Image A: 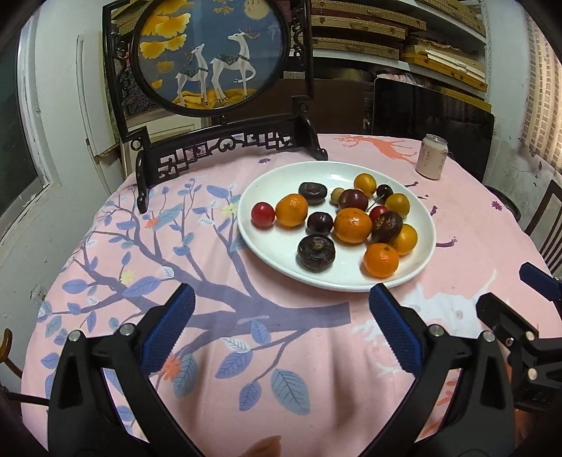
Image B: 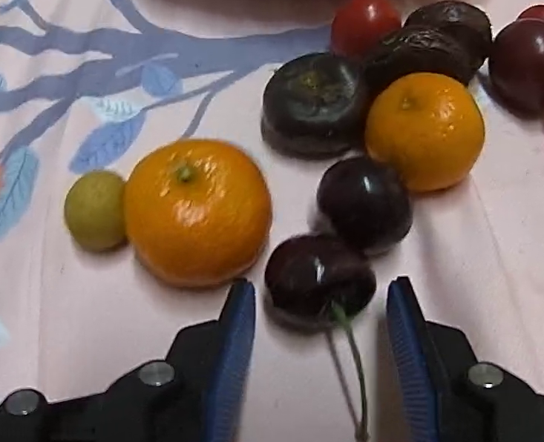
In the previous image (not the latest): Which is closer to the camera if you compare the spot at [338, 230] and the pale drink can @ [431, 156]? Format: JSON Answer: {"result": "spot at [338, 230]"}
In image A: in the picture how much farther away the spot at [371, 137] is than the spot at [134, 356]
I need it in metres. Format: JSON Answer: {"result_m": 0.517}
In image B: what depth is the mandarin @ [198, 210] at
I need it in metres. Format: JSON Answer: {"result_m": 0.121}
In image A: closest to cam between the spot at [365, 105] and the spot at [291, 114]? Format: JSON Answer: {"result": "spot at [291, 114]"}
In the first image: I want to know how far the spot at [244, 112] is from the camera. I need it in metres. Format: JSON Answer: {"result_m": 1.042}
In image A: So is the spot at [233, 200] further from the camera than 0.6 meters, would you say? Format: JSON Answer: {"result": false}
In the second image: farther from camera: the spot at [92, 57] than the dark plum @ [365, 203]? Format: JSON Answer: {"result": true}
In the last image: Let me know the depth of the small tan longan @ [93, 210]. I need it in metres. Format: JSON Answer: {"result_m": 0.136}
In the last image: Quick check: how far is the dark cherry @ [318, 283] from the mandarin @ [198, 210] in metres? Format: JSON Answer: {"result_m": 0.037}
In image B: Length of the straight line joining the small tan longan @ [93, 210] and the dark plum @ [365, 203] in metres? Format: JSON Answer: {"result_m": 0.083}
